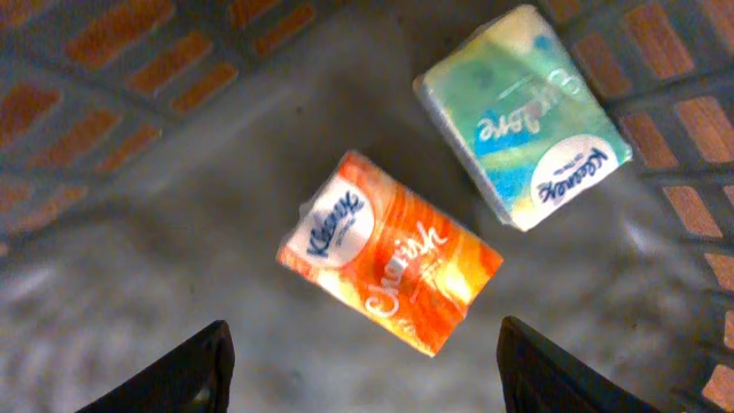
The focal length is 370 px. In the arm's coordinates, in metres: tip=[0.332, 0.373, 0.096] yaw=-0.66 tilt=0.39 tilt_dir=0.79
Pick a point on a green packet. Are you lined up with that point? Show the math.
Green packet: pixel (531, 133)
Where the gripper would land: (358, 290)
Gap right in the image ≈ 0.065 m
Gap up in the image ≈ 0.059 m
Image right, in the arm's axes = (cos(yaw), sin(yaw)) = (cos(-0.66), sin(-0.66)) = (0.790, -0.613)
Image up, in the arm's axes = (-sin(yaw), cos(yaw)) = (0.613, 0.790)
Move = gap right · image right + gap up · image up = 0.065 · (0.790, -0.613) + 0.059 · (0.613, 0.790) = (0.088, 0.007) m
Goal = tip + move = (0.332, 0.373) + (0.088, 0.007) = (0.420, 0.380) m
Distance to move = √(0.088² + 0.007²) = 0.088 m
Lined up (within 0.02 m)? 0.088 ≥ 0.02, so no
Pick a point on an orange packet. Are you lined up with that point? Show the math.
Orange packet: pixel (375, 247)
Where the gripper would land: (358, 290)
Gap right in the image ≈ 0.006 m
Gap up in the image ≈ 0.016 m
Image right, in the arm's axes = (cos(yaw), sin(yaw)) = (cos(-0.66), sin(-0.66)) = (0.790, -0.613)
Image up, in the arm's axes = (-sin(yaw), cos(yaw)) = (0.613, 0.790)
Move = gap right · image right + gap up · image up = 0.006 · (0.790, -0.613) + 0.016 · (0.613, 0.790) = (0.015, 0.009) m
Goal = tip + move = (0.332, 0.373) + (0.015, 0.009) = (0.347, 0.382) m
Distance to move = √(0.015² + 0.009²) = 0.017 m
Lined up (within 0.02 m)? 0.017 < 0.02, so yes
